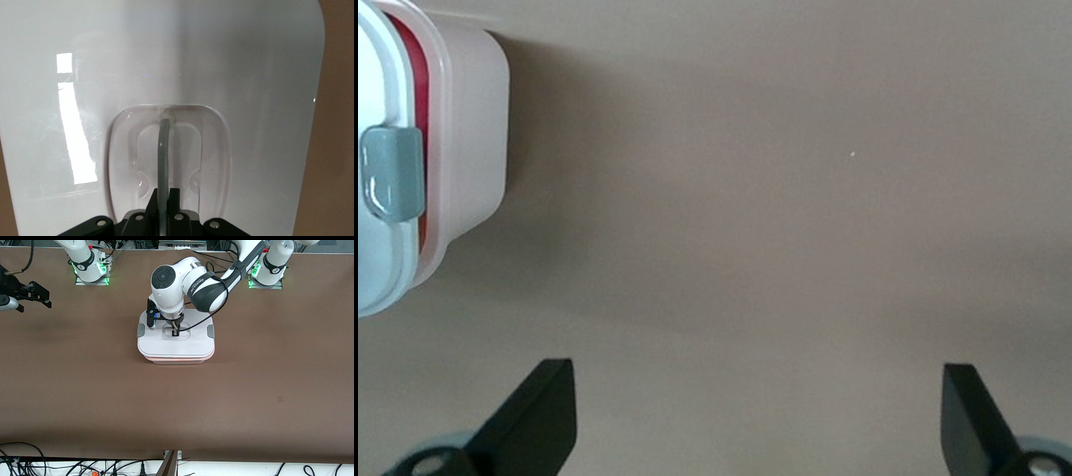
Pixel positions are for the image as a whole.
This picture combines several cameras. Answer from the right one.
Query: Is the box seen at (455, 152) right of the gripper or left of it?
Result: left
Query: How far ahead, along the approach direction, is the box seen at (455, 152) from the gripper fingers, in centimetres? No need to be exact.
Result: 33
